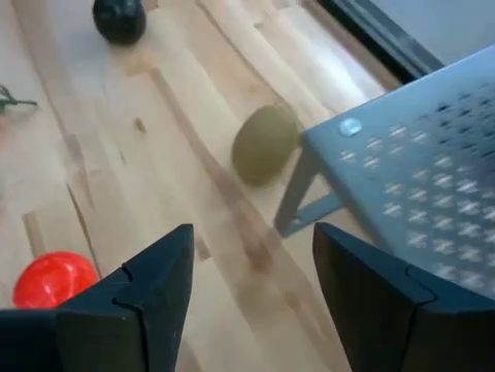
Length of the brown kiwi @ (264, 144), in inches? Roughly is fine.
~3 inches.
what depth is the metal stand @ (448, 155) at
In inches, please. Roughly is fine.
~7 inches.
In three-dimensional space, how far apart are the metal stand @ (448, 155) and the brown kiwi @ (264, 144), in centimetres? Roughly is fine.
~14 centimetres.
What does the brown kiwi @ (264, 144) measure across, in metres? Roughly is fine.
~0.05 metres.
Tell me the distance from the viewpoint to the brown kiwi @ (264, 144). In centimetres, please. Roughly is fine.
~28 centimetres.
